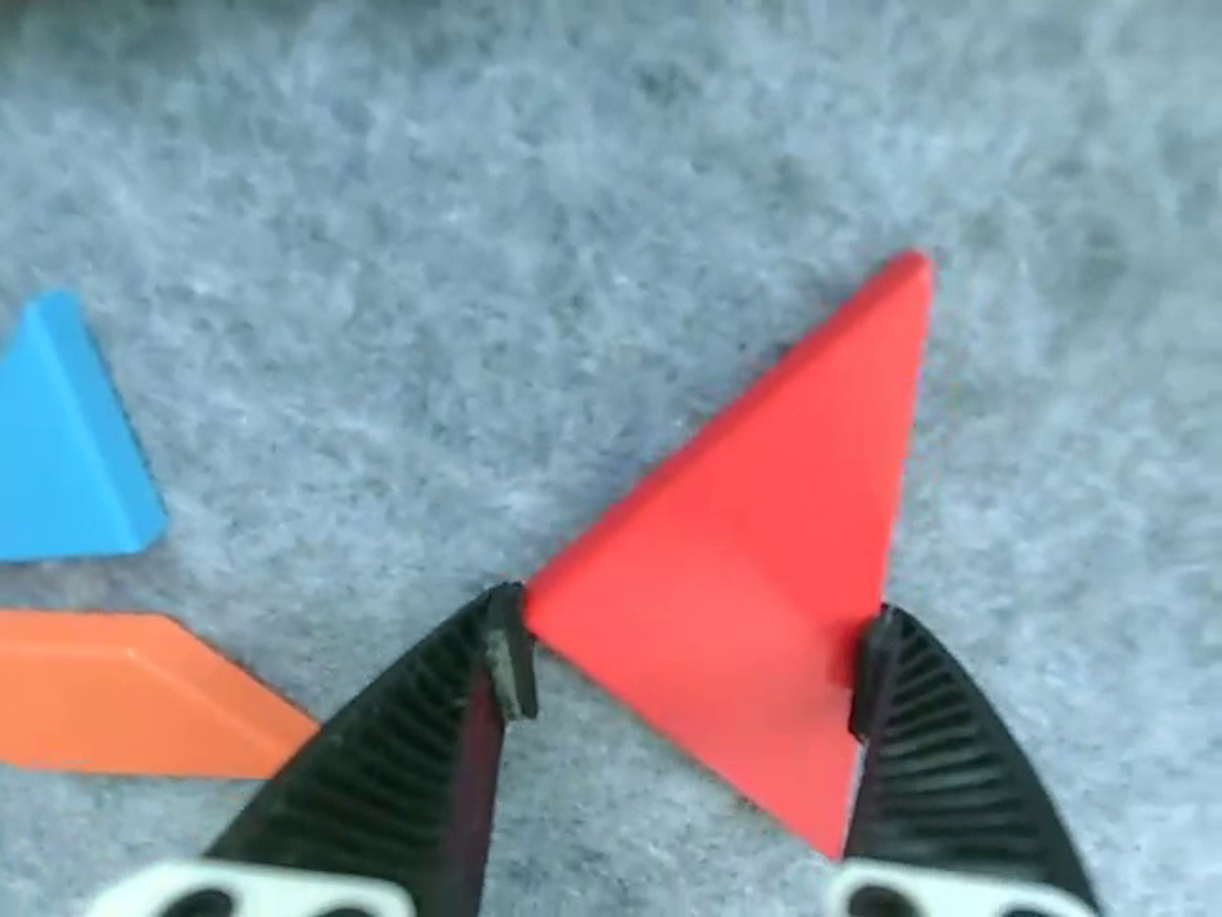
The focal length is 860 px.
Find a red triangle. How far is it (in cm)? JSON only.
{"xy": [715, 600], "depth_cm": 10.8}
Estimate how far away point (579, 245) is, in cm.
10.0
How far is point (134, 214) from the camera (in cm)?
10.0
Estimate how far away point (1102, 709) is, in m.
0.128
